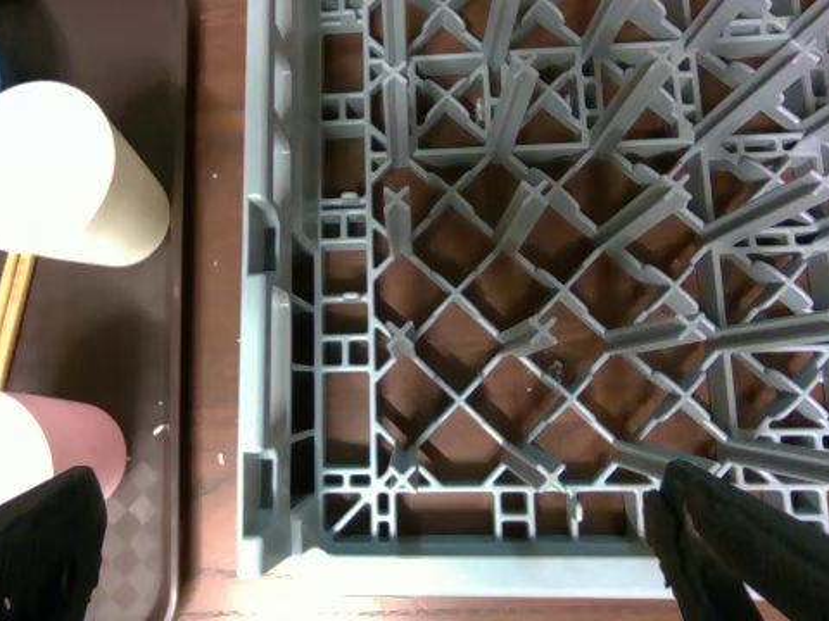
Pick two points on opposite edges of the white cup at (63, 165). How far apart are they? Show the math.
Actual size ≈ 7.3 cm
Endpoints: (50, 256), (75, 88)
Apparent size = √((75 − 50)² + (256 − 88)²) = 170 px
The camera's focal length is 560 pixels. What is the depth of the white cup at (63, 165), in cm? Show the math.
Depth = focal length × actual size ÷ apparent size = 560 × 7.3 ÷ 170 = 24.0 cm
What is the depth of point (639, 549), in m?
0.257
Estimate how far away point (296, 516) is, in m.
0.241
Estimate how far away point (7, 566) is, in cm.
7.2
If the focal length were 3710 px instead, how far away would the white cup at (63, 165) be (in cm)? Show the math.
Depth = focal length × actual size ÷ apparent size = 3710 × 7.3 ÷ 170 = 159.3 cm
